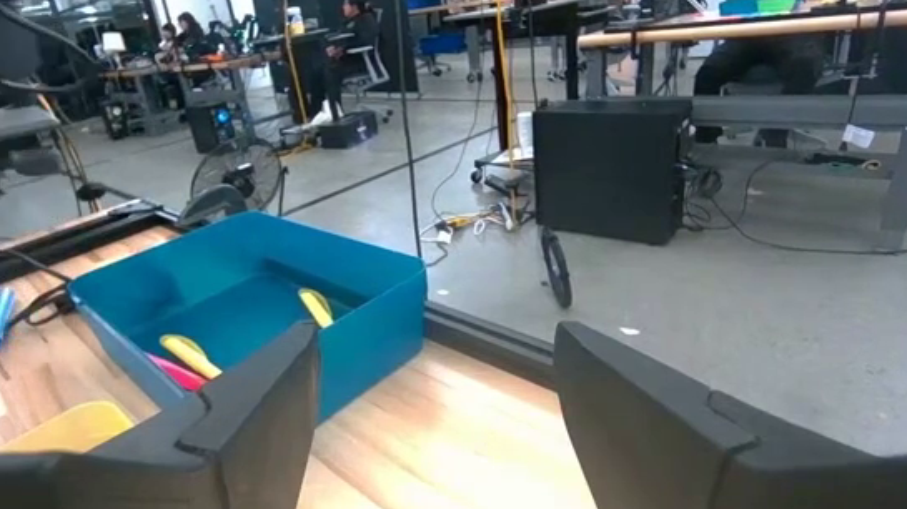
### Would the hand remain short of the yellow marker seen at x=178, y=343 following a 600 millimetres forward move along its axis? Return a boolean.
False

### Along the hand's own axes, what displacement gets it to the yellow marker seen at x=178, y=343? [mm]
179 to the left, 162 down, 282 forward

